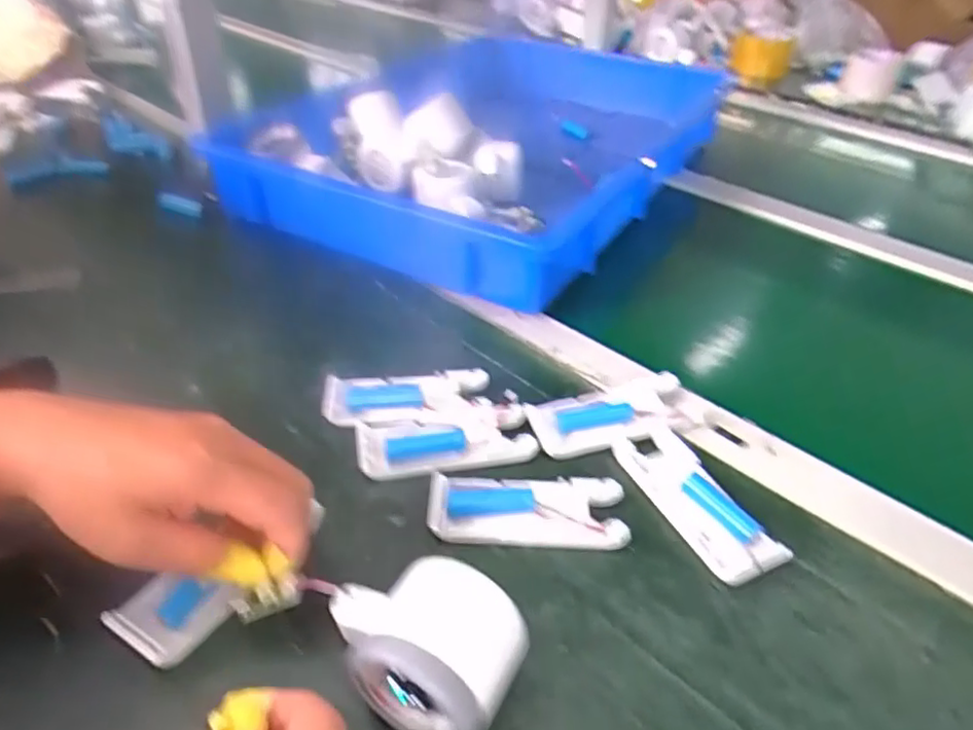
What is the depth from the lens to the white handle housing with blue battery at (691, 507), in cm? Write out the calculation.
Edge pixels: (625, 438), (760, 575)
Actual span across the view ≈ 11.0 cm
Apparent span = √((760 − 625)² + (575 − 438)²) = 192 px
Focal length ≈ 660 px
Distance = focal length × actual span / apparent span = 660 × 11.0 / 192 = 37.8 cm
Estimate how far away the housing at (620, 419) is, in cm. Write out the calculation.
Edge pixels: (529, 424), (680, 387)
Actual span across the view ≈ 10.1 cm
Apparent span = √((680 − 529)² + (424 − 387)²) = 155 px
Distance = focal length × actual span / apparent span = 660 × 10.1 / 155 = 43.0 cm
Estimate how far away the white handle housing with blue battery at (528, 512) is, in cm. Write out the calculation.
Edge pixels: (426, 520), (627, 525)
Actual span across the view ≈ 11.2 cm
Apparent span = √((627 − 426)² + (525 − 520)²) = 201 px
Distance = focal length × actual span / apparent span = 660 × 11.2 / 201 = 36.8 cm
